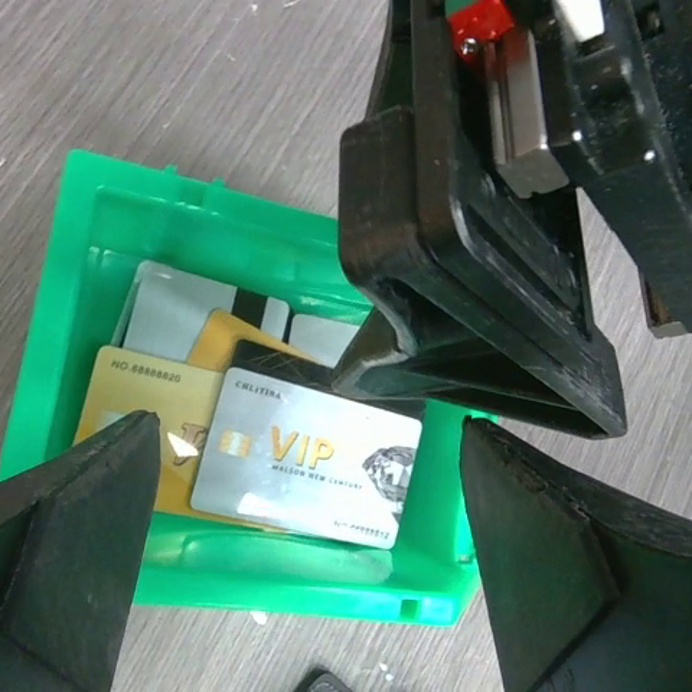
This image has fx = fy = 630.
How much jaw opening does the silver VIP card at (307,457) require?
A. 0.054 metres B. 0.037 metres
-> A
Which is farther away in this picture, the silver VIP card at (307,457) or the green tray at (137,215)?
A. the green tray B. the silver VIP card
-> B
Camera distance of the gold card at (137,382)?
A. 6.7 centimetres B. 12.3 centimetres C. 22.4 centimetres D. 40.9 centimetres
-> C
